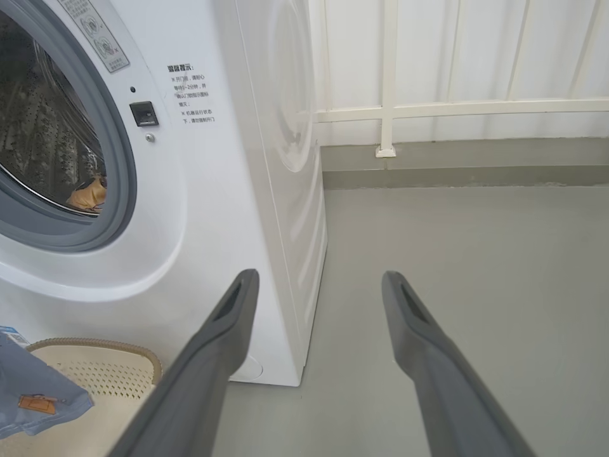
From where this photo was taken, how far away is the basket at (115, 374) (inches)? 19.5 in.
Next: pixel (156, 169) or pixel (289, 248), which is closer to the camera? Pixel (156, 169).
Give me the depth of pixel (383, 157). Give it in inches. 38.6 in.
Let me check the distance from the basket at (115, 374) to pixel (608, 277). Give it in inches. 36.0 in.
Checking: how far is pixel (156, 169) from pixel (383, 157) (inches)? 31.4 in.
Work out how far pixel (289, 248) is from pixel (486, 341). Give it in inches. 15.0 in.
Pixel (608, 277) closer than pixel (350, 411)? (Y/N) N.
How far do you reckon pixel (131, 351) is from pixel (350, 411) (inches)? 13.2 in.
